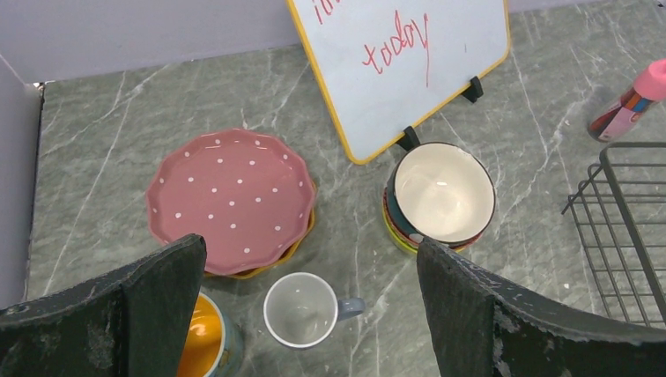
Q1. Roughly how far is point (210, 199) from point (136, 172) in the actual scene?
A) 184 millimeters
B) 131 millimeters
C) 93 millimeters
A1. B)

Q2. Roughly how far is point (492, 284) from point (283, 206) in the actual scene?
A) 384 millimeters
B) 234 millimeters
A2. A)

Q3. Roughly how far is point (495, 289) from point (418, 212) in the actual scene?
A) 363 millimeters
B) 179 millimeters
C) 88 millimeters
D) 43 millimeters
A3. A)

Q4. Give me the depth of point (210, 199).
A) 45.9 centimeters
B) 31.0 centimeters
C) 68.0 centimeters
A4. A)

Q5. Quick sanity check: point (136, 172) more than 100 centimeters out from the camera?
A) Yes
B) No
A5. B)

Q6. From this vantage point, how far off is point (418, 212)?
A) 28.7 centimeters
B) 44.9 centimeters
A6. B)

